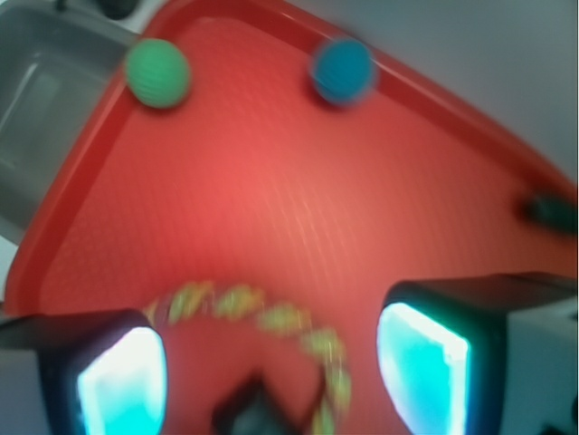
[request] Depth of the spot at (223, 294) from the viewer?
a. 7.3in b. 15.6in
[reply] a
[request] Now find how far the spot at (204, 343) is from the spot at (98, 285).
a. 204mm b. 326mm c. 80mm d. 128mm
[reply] c
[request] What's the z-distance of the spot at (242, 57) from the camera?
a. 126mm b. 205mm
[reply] b
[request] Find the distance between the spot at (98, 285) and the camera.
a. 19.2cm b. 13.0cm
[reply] a
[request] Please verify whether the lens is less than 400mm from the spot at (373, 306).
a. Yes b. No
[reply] a
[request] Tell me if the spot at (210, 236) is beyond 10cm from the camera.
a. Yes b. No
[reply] a
